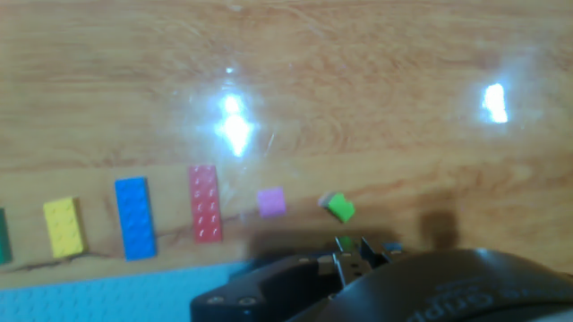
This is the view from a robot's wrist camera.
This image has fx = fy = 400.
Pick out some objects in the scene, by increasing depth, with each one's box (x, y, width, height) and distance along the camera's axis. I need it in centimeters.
green lego brick: [0, 208, 13, 57], 23.1 cm
yellow lego brick: [44, 198, 42, 60], 23.2 cm
blue lego brick: [115, 177, 42, 84], 23.9 cm
red lego brick: [189, 165, 33, 78], 24.4 cm
light blue lego baseplate: [0, 263, 247, 59], 24.4 cm
purple lego brick: [257, 187, 29, 31], 24.9 cm
green lego brick: [328, 193, 27, 30], 24.9 cm

